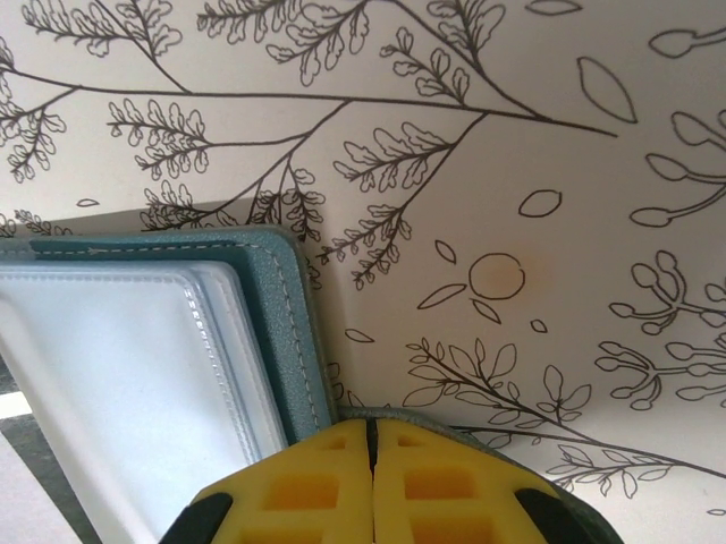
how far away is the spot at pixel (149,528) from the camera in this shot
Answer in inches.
4.8 in
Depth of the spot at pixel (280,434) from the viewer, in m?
0.091 m
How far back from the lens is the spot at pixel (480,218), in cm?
7.0 cm
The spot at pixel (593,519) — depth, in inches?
3.4 in
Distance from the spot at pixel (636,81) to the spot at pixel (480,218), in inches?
1.1 in
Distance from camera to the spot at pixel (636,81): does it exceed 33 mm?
yes
